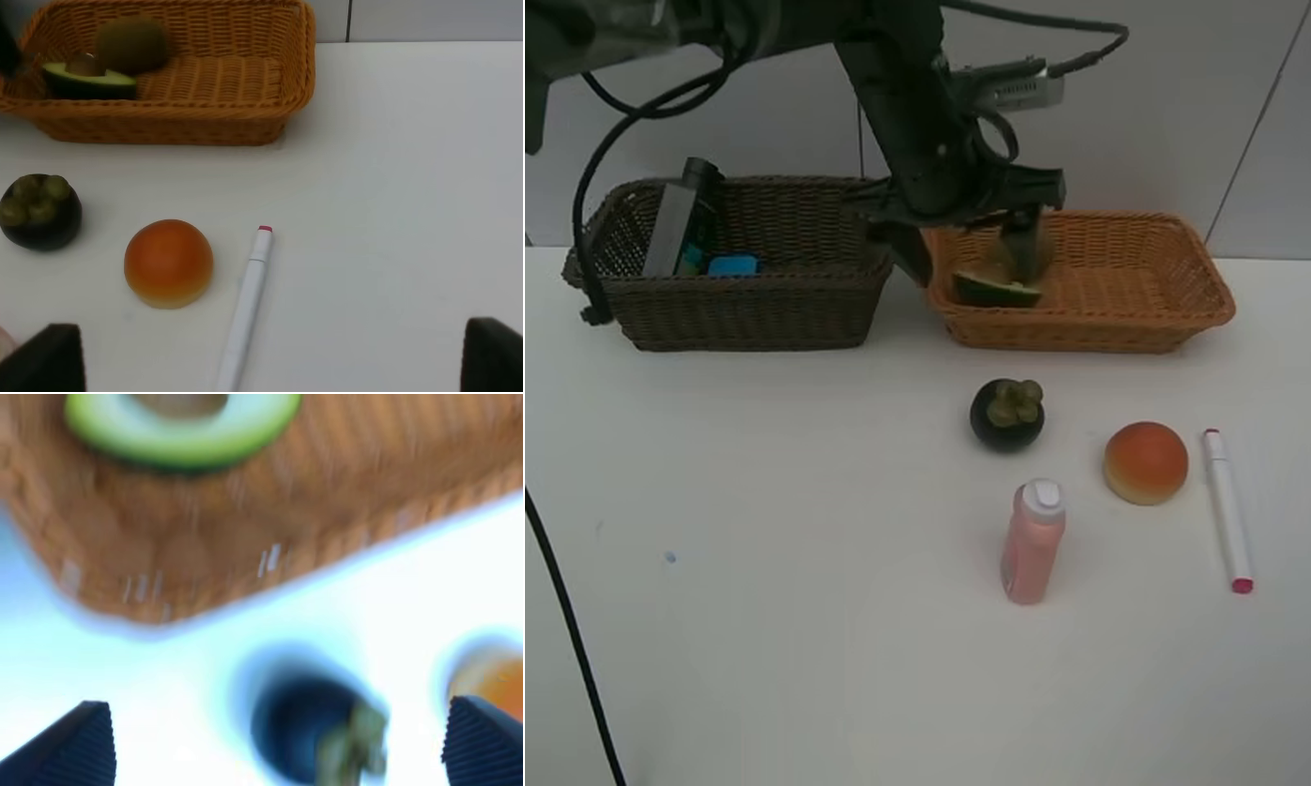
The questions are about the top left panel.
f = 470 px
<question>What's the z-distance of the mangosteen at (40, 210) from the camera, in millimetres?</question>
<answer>424 mm</answer>
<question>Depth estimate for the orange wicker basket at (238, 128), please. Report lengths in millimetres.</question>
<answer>510 mm</answer>
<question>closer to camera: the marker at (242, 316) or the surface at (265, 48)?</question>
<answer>the marker at (242, 316)</answer>
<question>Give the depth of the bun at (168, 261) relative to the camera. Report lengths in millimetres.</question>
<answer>389 mm</answer>
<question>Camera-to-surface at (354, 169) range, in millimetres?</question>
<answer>521 mm</answer>
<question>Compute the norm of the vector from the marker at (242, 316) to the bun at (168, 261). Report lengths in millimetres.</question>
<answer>76 mm</answer>
